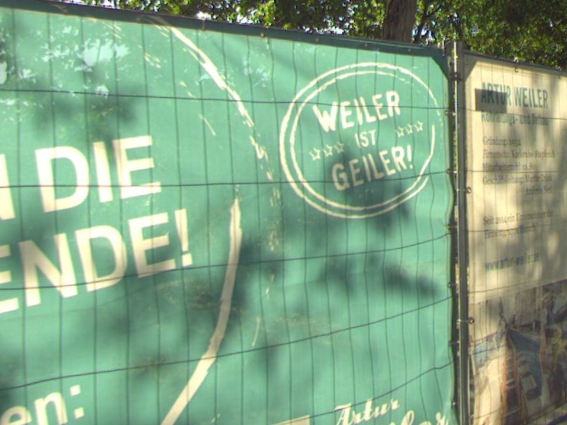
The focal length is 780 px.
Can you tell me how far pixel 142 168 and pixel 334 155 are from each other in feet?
2.58

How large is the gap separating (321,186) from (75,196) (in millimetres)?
924

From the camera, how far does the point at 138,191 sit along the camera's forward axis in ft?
7.95

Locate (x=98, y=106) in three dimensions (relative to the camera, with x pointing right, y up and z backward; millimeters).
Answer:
(-559, 312, -2371)

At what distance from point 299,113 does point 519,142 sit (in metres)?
1.41

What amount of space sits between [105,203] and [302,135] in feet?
2.63

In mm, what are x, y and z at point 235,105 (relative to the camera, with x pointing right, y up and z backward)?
(-163, 356, -2664)

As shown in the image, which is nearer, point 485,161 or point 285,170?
point 285,170

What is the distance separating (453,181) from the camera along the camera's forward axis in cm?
332

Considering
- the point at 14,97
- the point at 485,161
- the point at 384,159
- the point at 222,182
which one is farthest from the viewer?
the point at 485,161

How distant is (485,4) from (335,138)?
52.0 feet

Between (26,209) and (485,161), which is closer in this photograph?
(26,209)

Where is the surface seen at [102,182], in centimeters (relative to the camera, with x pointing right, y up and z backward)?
(-54, 9, -236)

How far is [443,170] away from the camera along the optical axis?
3284 mm

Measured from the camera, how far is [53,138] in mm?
2281

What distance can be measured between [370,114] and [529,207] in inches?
46.9

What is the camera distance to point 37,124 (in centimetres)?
223

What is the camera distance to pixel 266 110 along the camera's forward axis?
2.72 metres

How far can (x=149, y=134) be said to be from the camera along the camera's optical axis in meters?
2.47

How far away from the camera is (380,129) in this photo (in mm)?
3063

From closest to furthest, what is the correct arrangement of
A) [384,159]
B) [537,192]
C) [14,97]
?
[14,97] → [384,159] → [537,192]

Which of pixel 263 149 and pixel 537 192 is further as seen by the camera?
pixel 537 192

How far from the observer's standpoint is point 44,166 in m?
2.24
